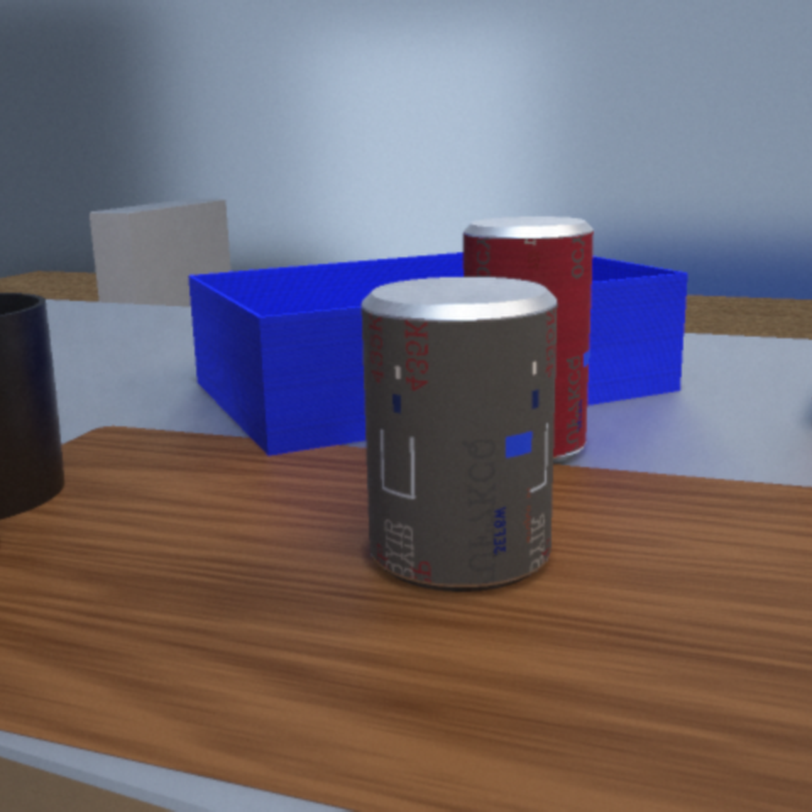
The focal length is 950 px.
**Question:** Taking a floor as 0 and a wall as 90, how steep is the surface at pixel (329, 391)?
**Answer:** 90°

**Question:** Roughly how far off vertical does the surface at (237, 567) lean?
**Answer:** 90°

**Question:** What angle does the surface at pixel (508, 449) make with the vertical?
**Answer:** 0°

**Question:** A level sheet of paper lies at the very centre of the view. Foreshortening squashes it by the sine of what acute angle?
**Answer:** 16°

